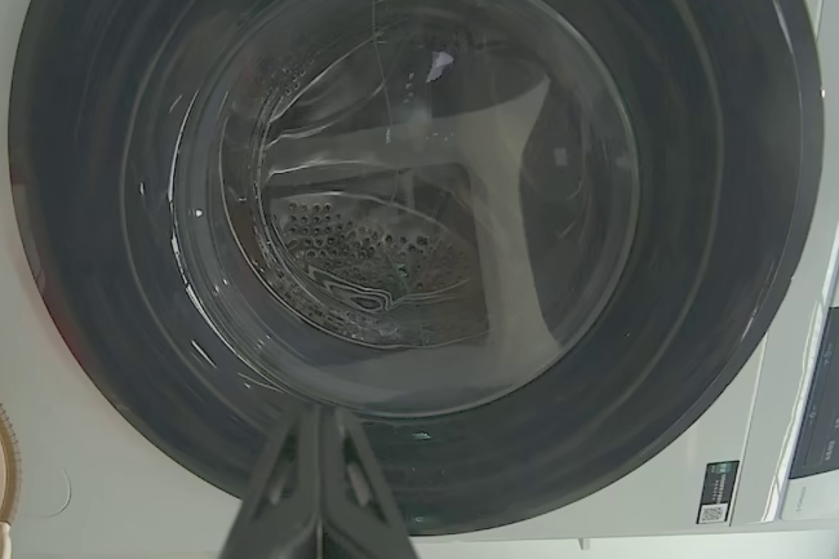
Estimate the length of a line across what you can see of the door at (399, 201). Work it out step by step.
Physical span ≈ 42.8 cm
Edges: (14, 201), (813, 201)
Span in the image = 813 - 14 = 799 px
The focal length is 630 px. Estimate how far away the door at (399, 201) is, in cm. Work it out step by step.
Depth = focal length * physical span / span in the image = 630 * 42.8 / 799 = 33.7 cm
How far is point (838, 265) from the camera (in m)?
0.36
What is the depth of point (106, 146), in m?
0.35
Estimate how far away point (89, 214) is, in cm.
36.2
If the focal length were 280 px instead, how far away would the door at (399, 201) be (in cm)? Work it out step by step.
Depth = focal length * physical span / span in the image = 280 * 42.8 / 799 = 15.0 cm
